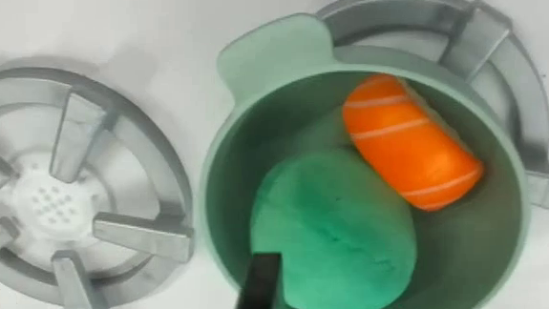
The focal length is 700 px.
Depth check: is the surface at (102, 253) in front of the orange white-striped chunk near (414, 148) from the camera's point of view?
Nope.
How far into the scene is the mint-green bowl near (456, 261), counting from the camera (inches)? Just the number.
10.8
In the actual world, the orange white-striped chunk near (414, 148) is how far from the mint-green bowl near (456, 261) (inches)? Just the number.
2.3
Checking: how far is the surface at (247, 220) from the surface at (21, 20) (inches)? Just the number.
5.4
What distance separates the surface at (342, 8) from the camera (inches)? Just the number.
11.2
